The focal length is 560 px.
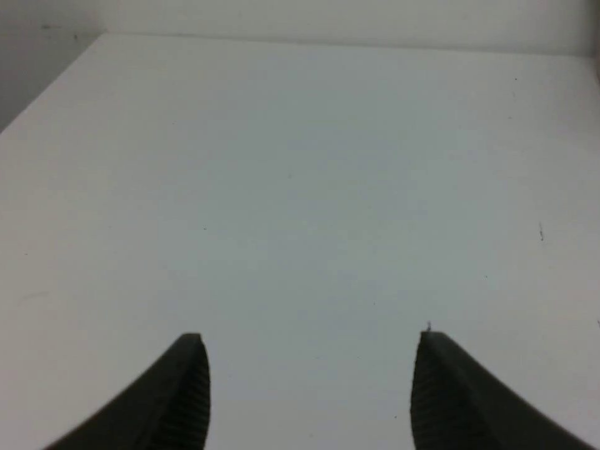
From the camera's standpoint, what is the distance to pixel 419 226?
1.134ft

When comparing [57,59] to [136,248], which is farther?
[57,59]

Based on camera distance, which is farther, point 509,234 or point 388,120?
point 388,120

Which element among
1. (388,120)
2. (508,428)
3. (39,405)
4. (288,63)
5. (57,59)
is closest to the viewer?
(508,428)

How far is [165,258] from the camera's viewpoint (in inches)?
12.65

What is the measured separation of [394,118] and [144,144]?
19.1 centimetres

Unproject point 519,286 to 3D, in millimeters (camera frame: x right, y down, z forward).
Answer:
(121, 34, 311)

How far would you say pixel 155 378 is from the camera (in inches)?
3.70

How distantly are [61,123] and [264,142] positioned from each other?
0.154 meters

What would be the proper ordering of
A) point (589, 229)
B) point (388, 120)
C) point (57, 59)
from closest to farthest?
point (589, 229)
point (388, 120)
point (57, 59)

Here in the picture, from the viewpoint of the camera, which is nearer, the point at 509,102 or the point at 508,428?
the point at 508,428

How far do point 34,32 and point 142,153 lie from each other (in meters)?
0.290

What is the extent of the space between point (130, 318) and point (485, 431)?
0.238 metres

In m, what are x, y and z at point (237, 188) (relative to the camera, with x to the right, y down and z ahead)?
(-0.041, -0.024, 0.371)

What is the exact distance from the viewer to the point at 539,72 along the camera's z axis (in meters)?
0.509

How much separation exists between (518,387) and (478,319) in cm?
4.1

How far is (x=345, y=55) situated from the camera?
526 millimetres

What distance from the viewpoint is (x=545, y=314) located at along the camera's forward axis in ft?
0.970

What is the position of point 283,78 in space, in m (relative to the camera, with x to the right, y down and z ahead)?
(-0.014, -0.127, 0.490)

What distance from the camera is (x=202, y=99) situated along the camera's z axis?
45.9 centimetres

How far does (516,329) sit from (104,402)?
20.3 cm

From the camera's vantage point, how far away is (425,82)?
0.490 metres

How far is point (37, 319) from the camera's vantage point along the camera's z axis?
288 mm
